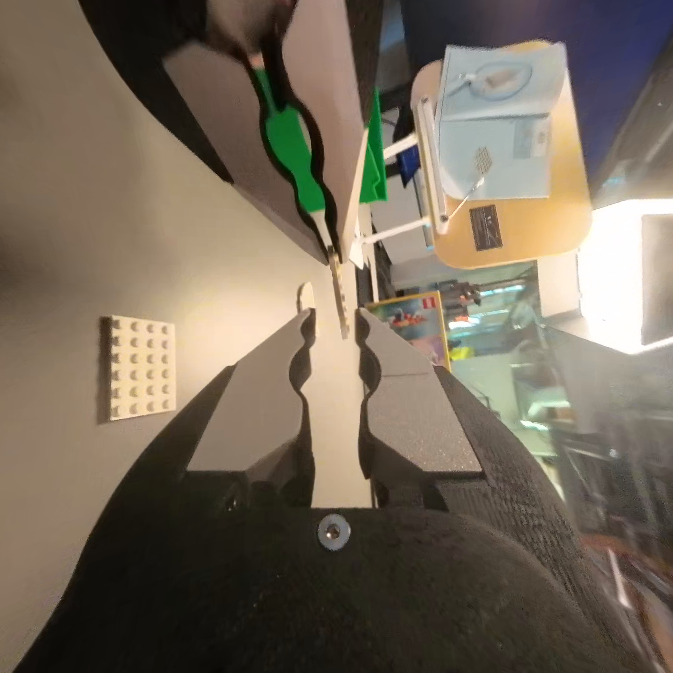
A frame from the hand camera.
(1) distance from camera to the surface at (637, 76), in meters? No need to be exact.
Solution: 1.21 meters
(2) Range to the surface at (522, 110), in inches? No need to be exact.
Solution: 17 inches
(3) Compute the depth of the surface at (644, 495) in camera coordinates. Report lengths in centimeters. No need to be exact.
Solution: 356 centimeters
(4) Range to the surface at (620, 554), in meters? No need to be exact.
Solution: 3.77 meters
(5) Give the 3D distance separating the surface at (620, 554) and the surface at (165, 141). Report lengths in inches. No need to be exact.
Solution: 241 inches
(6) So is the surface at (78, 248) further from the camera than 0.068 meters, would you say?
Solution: yes
